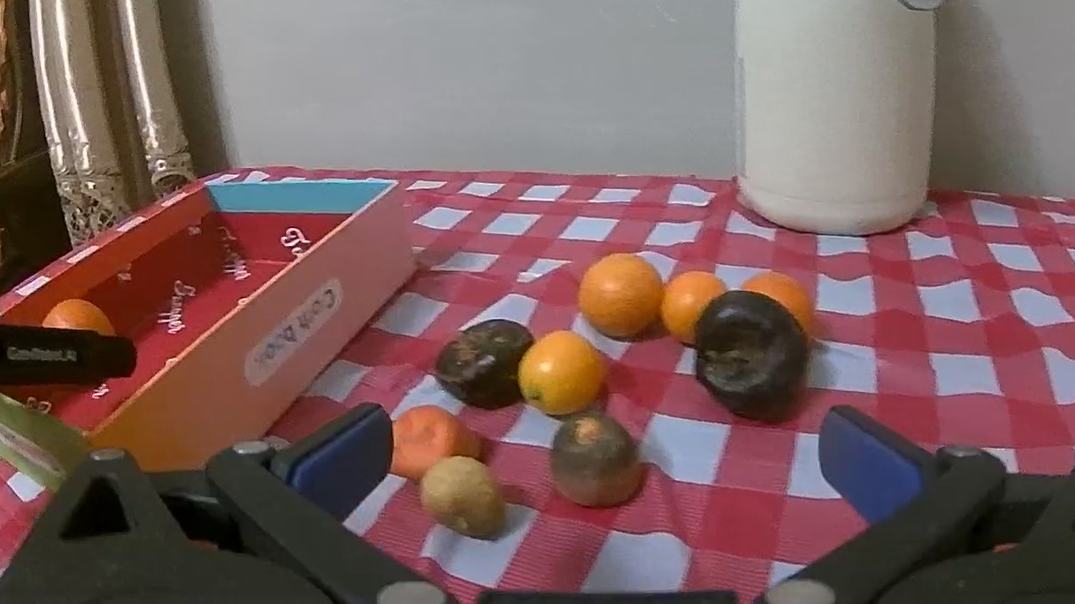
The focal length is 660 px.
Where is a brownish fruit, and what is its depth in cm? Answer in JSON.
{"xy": [596, 457], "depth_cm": 20.1}
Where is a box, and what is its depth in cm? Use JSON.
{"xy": [272, 327], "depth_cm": 25.2}
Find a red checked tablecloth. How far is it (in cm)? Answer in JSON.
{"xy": [1068, 363], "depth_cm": 23.9}
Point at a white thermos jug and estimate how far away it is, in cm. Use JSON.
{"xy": [838, 26], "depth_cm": 32.8}
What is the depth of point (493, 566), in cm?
18.6
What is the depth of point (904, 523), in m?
0.068
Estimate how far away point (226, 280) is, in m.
0.384
